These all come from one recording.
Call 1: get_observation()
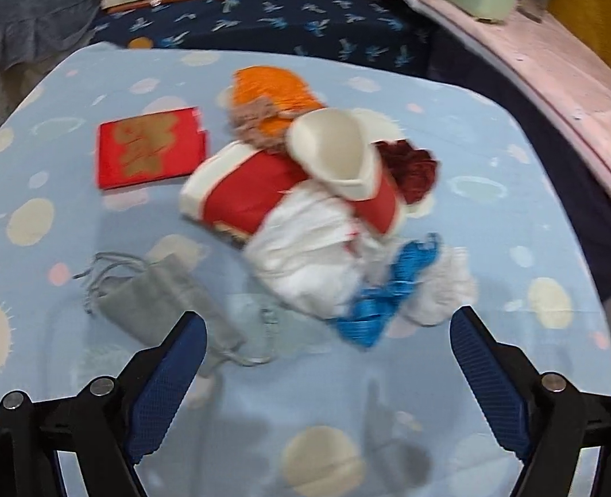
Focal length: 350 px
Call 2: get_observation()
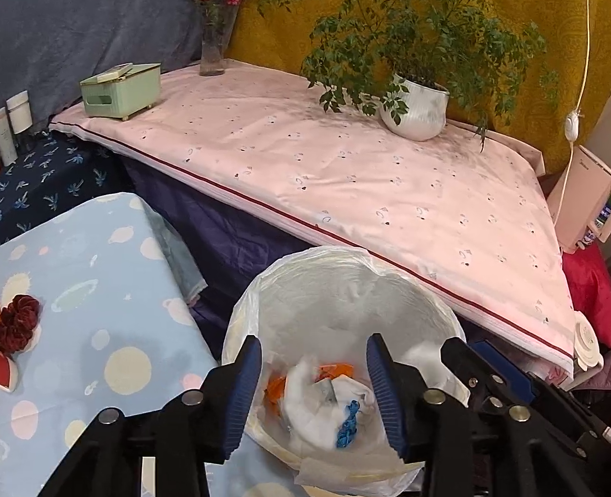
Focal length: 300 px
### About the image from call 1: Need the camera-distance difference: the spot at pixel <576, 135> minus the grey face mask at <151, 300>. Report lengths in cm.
18.5 centimetres

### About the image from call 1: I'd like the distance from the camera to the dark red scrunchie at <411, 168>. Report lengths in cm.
25.5 centimetres

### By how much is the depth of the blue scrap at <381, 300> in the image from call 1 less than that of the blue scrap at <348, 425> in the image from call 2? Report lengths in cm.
17.7 centimetres

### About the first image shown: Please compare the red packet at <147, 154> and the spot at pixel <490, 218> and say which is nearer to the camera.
The red packet at <147, 154>

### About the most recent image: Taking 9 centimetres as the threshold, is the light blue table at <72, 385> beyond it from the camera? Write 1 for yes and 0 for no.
1

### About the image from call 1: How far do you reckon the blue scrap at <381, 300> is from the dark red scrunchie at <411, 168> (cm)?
10.7 centimetres

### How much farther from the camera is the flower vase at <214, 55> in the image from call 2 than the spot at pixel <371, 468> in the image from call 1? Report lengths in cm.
68.9 centimetres

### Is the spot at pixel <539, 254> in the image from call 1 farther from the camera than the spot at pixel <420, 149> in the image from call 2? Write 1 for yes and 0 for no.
0

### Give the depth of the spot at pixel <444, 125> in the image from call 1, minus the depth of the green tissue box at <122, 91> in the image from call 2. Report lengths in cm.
-13.2 centimetres

